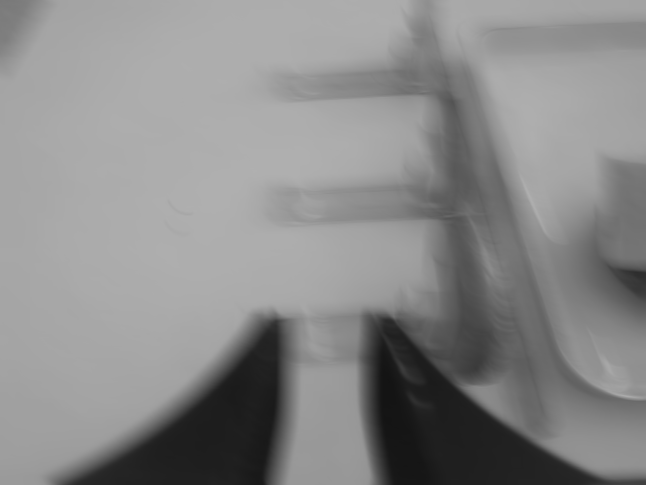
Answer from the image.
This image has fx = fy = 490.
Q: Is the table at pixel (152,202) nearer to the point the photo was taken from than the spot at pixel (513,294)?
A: Nope
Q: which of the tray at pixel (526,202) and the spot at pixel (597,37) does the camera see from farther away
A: spot at pixel (597,37)
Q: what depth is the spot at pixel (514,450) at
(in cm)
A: 6.6
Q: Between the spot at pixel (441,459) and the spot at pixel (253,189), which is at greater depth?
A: spot at pixel (253,189)
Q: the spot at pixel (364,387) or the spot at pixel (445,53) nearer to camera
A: spot at pixel (364,387)
